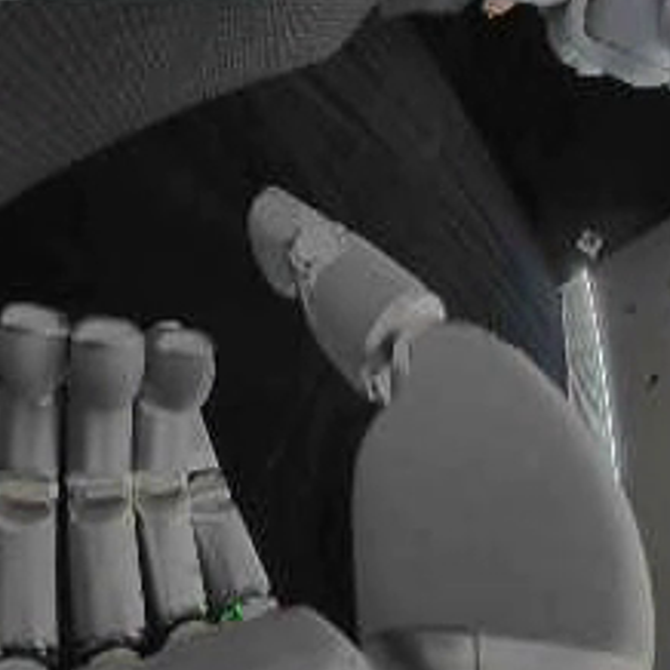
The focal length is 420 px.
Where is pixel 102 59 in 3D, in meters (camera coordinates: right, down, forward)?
(-0.148, -0.150, 0.225)

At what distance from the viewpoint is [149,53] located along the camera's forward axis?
267mm

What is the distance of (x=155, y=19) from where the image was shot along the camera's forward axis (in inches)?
9.52

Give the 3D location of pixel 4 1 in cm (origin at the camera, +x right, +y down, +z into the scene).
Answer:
(-14.2, -12.6, 12.6)

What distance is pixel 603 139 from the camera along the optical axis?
216.7cm

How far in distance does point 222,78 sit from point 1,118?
28.5 centimetres

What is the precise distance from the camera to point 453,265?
1.605 m

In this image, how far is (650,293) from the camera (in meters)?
2.136

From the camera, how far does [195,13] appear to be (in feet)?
0.911

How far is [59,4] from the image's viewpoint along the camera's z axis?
0.158m

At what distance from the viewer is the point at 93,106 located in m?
0.253

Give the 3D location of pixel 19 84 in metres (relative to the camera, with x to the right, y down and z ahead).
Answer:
(-0.169, -0.117, 0.171)

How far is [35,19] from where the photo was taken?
0.150 metres

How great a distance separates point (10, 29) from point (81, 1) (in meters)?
0.044
